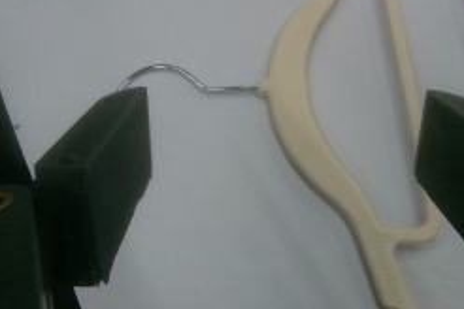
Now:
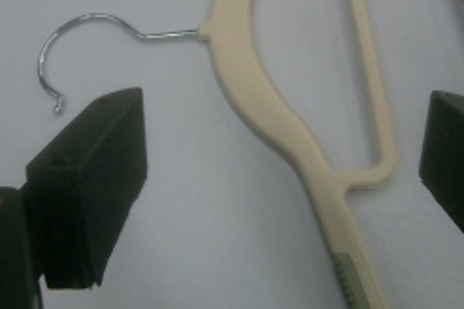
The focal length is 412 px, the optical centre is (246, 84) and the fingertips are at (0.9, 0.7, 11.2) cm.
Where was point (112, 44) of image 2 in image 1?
[177, 94]
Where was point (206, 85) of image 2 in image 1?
[265, 140]
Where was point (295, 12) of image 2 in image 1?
[346, 73]
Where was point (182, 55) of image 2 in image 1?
[241, 110]
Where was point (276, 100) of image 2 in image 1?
[330, 158]
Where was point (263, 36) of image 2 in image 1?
[317, 95]
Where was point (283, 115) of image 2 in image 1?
[337, 173]
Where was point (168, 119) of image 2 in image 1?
[229, 169]
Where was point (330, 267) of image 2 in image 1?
out of view
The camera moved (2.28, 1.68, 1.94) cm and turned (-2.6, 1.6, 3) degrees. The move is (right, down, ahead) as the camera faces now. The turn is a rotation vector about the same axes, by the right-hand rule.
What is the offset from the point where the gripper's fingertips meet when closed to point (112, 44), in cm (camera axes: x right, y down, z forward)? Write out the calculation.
In image 1: (177, 94)
Lens distortion: small
Without the rotation = (177, 94) rotated by (2.6, -1.6, -3) degrees = (165, 79)
Parallax in x = 165 - 112 = 53 px
Pixels from centre = 165 - 246 = -81 px
Depth = (focal length × move right - pixels from centre × move ahead) / parallax = (412 × 2.28 - (-81) × 1.94) / 53 = (939.36 - (-157.14)) / 53 = 1096.5 / 53 = 20.7 cm
Right of the camera = (x - centre x) × depth / focal length = (112 - 246) × 20.7 / 412 = -6.7 cm
Down from the camera = (y - centre y) × depth / focal length = (44 - 84) × 20.7 / 412 = -2.0 cm
Offset = (right, down, depth) - fingertips = (-6.7, -2.0, 20.7) - (0.9, 0.7, 11.2) = (-7.6, -2.7, 9.5) cm
Between the fingers? no
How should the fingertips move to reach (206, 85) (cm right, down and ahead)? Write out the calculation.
In image 1: (265, 140)
Lens distortion: small
Without the rotation = (265, 140) rotated by (2.6, -1.6, -3) degrees = (256, 120)
Parallax in x = 256 - 206 = 50 px
Pixels from centre = 256 - 246 = 10 px
Depth = (focal length × move right - pixels from centre × move ahead) / parallax = (412 × 2.28 - 10 × 1.94) / 50 = (939.36 - 19.4) / 50 = 919.96 / 50 = 18.4 cm
Right of the camera = (x - centre x) × depth / focal length = (206 - 246) × 18.4 / 412 = -1.8 cm
Down from the camera = (y - centre y) × depth / focal length = (85 - 84) × 18.4 / 412 = 0.0 cm
Offset = (right, down, depth) - fingertips = (-1.8, 0.0, 18.4) - (0.9, 0.7, 11.2) = (-2.7, -0.7, 7.2) cm
Between the fingers? no
